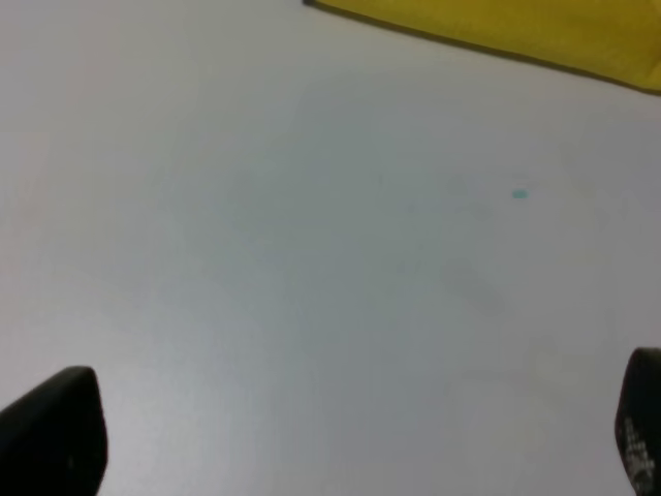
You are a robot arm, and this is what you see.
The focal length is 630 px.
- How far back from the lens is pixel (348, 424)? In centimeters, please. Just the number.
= 33.4
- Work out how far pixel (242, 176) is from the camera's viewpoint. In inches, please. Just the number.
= 17.4
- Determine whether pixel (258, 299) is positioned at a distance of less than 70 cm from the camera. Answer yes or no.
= Yes
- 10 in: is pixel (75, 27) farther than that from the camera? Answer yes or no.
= Yes
